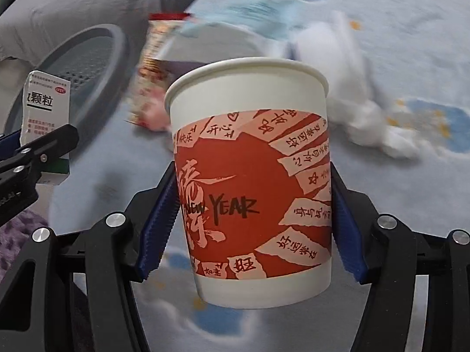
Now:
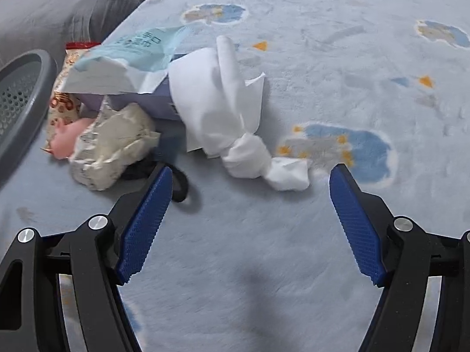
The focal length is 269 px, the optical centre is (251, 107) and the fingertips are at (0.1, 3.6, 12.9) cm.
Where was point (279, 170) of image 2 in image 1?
[397, 137]
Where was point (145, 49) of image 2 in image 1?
[264, 17]
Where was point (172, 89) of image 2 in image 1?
[304, 56]
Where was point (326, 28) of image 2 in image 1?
[407, 13]
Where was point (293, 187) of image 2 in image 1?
[410, 154]
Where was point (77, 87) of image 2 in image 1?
[181, 54]
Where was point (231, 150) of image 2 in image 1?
[357, 116]
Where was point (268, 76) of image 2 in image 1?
[366, 53]
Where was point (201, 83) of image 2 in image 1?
[333, 52]
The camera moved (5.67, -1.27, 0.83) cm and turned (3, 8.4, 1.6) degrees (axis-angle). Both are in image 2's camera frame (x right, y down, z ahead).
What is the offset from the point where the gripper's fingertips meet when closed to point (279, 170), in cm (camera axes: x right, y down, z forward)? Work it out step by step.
In image 1: (397, 137)
Lens distortion: too large to triangulate
Depth by eye ≈ 16.8 cm
Right of the camera = (x − centre x) × depth / focal length = (279 − 251) × 16.8 / 269 = 1.7 cm
Down from the camera = (y − centre y) × depth / focal length = (170 − 107) × 16.8 / 269 = 3.9 cm
From the fingertips = (right, down, depth) − fingertips = (1.7, 3.9, 16.8) − (0.1, 3.6, 12.9) = (1.6, 0.3, 3.9) cm
If I closed now, would that point be between the fingertips? no
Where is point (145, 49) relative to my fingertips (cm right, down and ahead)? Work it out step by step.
In image 1: (264, 17)
Lens distortion: too large to triangulate
Depth by eye ≈ 18.1 cm
Right of the camera ≈ -7.7 cm
Down from the camera ≈ -4.2 cm
From the fingertips = (right, down, depth) − fingertips = (-7.7, -4.2, 18.1) − (0.1, 3.6, 12.9) = (-7.8, -7.8, 5.2) cm
If I closed now, would that point be between the fingertips? no
